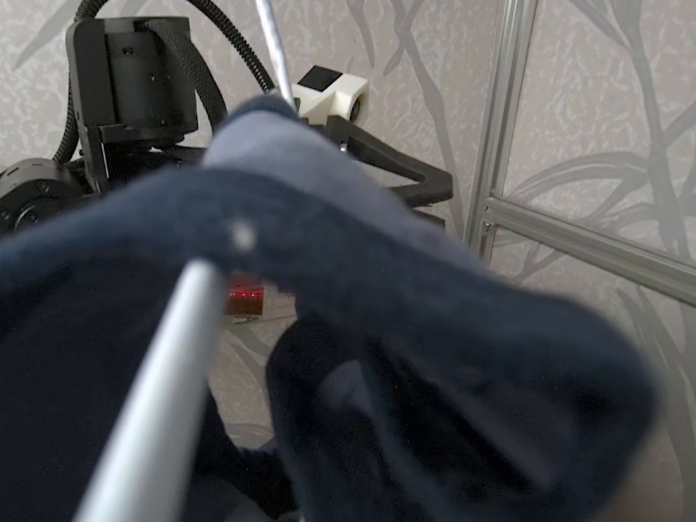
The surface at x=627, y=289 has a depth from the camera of 67.0 cm.
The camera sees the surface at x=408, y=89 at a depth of 71.9 cm.
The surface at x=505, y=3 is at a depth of 73.6 cm.
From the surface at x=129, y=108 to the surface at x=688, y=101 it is 58.3 cm.
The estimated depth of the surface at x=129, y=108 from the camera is 26.4 cm.
